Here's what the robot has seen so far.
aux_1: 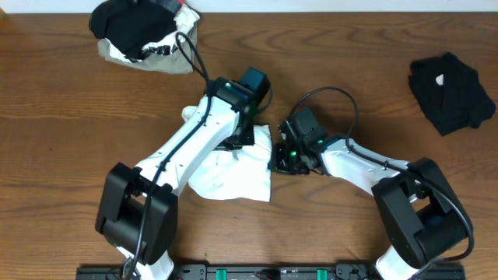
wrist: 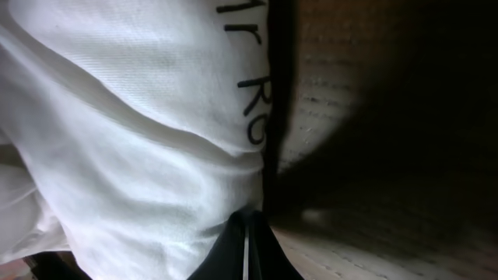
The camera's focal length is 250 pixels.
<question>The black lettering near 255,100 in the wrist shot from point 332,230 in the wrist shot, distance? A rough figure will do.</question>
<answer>Roughly 5 cm</answer>
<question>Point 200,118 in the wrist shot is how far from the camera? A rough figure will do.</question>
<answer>Roughly 6 cm</answer>
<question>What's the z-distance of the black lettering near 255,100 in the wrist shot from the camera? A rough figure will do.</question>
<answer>Roughly 6 cm</answer>
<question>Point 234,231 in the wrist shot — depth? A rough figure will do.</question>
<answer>Roughly 8 cm</answer>
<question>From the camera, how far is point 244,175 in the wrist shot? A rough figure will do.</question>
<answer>Roughly 7 cm</answer>
